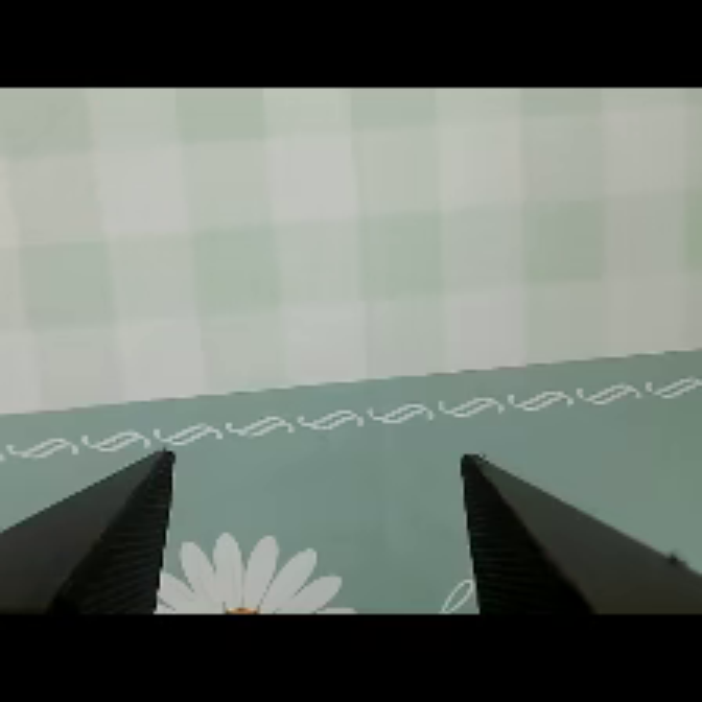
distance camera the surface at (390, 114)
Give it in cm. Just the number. 34.1
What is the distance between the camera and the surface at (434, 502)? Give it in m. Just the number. 0.376
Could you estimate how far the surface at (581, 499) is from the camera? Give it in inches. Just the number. 15.0
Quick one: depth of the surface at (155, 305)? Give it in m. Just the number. 0.350
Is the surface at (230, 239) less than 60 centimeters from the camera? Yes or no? Yes
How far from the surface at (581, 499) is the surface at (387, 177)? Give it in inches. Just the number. 7.4
